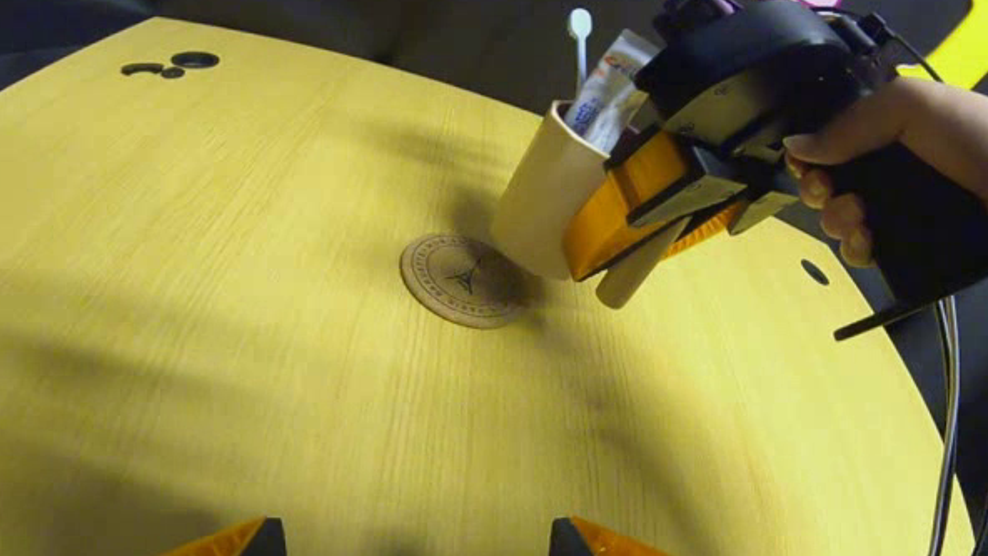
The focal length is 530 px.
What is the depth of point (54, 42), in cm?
49.8
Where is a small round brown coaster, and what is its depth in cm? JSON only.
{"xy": [458, 278], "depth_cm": 36.7}
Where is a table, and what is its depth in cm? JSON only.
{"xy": [110, 349], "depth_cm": 23.9}
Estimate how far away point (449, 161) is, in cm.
48.9
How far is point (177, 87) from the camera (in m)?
0.44
